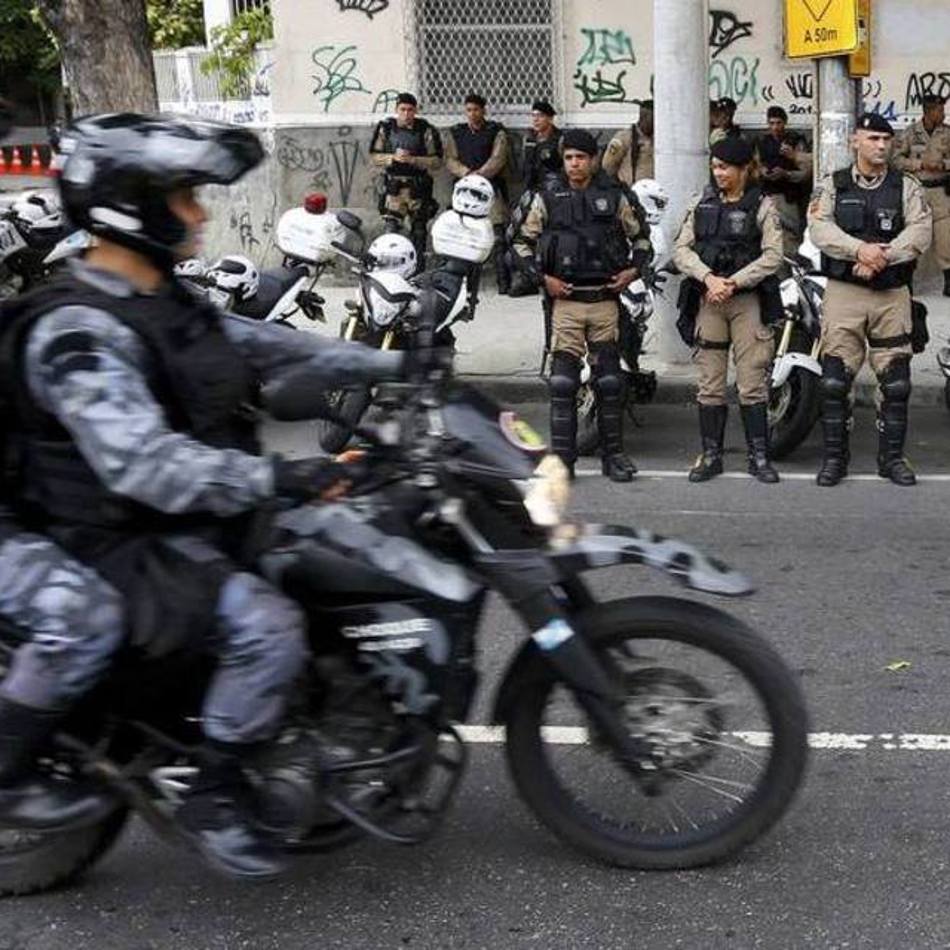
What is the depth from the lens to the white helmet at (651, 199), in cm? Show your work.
Edge pixels: (641, 179), (661, 223)
Real span parallel to the image plane ≈ 29.4 cm
Span in pixels = √((661 − 641)² + (223 − 179)²) = 48 px
Focal length ≈ 1670 px
Depth = focal length × real span ÷ span in pixels = 1670 × 29.4 ÷ 48 = 1022.9 cm
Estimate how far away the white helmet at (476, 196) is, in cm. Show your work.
Edge pixels: (451, 196), (495, 196)
Real span parallel to the image plane ≈ 25.1 cm
Span in pixels = 495 − 451 = 44 px
Depth = focal length × real span ÷ span in pixels = 1670 × 25.1 ÷ 44 = 952.7 cm
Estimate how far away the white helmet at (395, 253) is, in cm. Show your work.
Edge pixels: (367, 254), (417, 254)
Real span parallel to the image plane ≈ 27.3 cm
Span in pixels = 417 − 367 = 50 px
Depth = focal length × real span ÷ span in pixels = 1670 × 27.3 ÷ 50 = 911.8 cm
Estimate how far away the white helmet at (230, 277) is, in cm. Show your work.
Edge pixels: (207, 275), (258, 275)
Real span parallel to the image plane ≈ 29.3 cm
Span in pixels = 258 − 207 = 51 px
Depth = focal length × real span ÷ span in pixels = 1670 × 29.3 ÷ 51 = 959.4 cm
